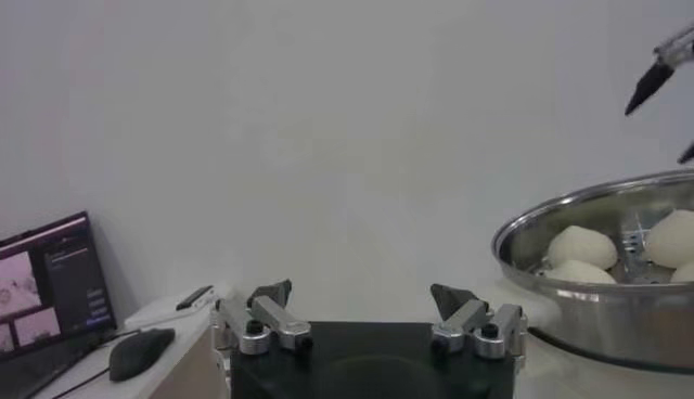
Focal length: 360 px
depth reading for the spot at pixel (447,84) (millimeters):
661
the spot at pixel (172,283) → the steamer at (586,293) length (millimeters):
734
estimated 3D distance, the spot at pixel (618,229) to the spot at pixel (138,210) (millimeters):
837
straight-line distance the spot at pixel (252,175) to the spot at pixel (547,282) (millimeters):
549
